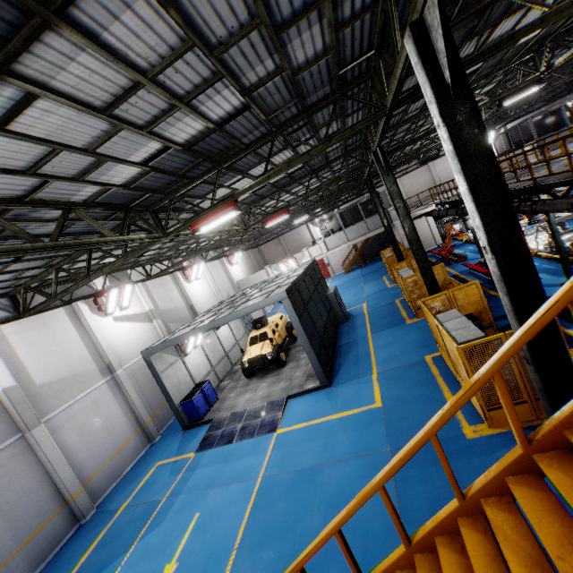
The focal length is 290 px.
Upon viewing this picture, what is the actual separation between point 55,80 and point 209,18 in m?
2.15

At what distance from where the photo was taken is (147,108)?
4.93m

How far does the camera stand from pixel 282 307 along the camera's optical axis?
3409cm

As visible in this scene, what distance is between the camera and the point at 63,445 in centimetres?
1120

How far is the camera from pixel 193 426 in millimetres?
14234

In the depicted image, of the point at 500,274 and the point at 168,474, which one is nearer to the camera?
the point at 500,274

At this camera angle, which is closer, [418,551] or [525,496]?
[525,496]

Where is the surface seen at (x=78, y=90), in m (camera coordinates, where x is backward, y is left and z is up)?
(-3.96, 2.88, 2.70)

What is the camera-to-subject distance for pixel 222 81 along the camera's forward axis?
5121mm

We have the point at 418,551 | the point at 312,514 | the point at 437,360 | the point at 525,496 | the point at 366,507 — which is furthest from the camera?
the point at 437,360

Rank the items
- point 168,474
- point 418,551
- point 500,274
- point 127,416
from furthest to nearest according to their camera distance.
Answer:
point 127,416 → point 168,474 → point 500,274 → point 418,551

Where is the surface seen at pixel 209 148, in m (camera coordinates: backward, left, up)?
(-7.38, 1.99, 3.56)

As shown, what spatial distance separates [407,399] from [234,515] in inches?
241

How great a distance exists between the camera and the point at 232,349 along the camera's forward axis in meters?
20.7

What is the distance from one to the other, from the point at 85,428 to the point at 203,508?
6948mm

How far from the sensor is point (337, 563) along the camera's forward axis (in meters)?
5.66

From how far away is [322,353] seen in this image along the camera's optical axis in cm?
1321

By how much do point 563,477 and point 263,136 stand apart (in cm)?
869

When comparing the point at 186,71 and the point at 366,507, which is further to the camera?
the point at 366,507

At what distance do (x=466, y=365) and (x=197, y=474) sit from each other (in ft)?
32.0

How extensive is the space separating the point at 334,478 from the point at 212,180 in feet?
31.8

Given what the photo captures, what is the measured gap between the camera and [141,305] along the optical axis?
17469 mm

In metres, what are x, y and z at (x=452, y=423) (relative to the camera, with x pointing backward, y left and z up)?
(-7.59, -4.40, -3.62)
